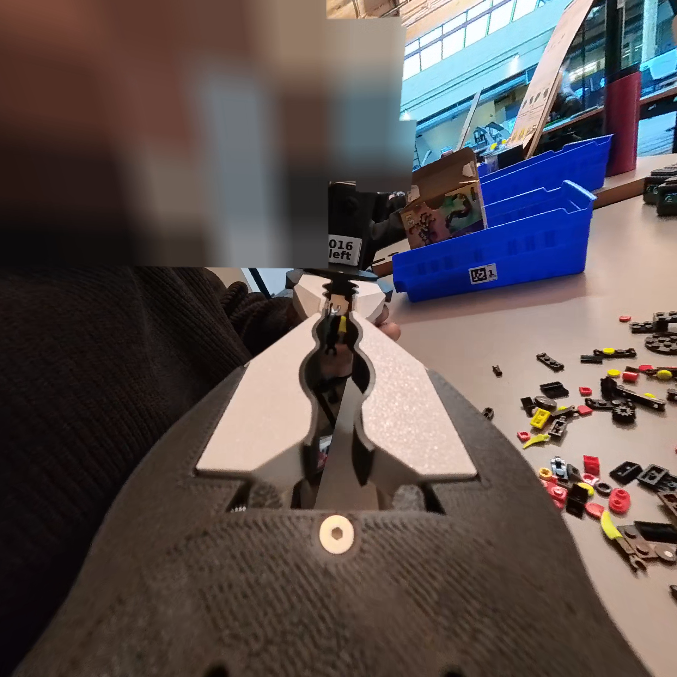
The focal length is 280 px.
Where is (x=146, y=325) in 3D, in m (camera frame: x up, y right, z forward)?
(0.011, -0.168, 0.249)

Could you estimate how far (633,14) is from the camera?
161.06 inches

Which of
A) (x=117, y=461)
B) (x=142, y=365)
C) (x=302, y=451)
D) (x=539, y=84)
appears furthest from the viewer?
(x=539, y=84)

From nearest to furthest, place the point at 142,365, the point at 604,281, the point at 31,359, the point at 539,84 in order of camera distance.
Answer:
the point at 31,359 → the point at 142,365 → the point at 604,281 → the point at 539,84

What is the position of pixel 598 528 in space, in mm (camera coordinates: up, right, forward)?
(-111, 152, 167)

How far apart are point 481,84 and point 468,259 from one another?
647.6 cm

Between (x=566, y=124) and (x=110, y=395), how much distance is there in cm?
469.6

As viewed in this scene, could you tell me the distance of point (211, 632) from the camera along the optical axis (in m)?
0.04

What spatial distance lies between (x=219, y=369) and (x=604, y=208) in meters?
0.83

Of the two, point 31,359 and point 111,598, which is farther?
point 31,359

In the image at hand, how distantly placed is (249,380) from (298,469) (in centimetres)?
3.1

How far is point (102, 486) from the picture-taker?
17.5cm

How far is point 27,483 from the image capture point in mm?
147

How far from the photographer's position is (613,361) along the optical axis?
264mm

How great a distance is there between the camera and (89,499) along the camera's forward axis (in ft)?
0.55

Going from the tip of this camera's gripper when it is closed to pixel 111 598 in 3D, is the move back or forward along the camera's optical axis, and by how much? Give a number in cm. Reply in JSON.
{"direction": "back", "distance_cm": 10.7}

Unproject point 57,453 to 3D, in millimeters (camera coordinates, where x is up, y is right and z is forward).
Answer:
(-65, -158, 160)

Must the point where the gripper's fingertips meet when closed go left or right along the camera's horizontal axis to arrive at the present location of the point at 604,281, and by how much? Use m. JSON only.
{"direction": "right", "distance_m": 0.355}

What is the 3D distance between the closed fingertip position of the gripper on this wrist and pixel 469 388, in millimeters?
215

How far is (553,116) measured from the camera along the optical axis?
3.73m

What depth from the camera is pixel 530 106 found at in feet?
3.33

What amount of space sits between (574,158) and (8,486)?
0.98m

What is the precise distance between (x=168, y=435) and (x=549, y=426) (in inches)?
10.72

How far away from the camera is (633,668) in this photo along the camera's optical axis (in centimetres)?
4.0

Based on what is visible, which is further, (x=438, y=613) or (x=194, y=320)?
(x=194, y=320)

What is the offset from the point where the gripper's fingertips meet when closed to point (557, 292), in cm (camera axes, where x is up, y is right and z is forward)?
(5.1, 31.0, 24.9)
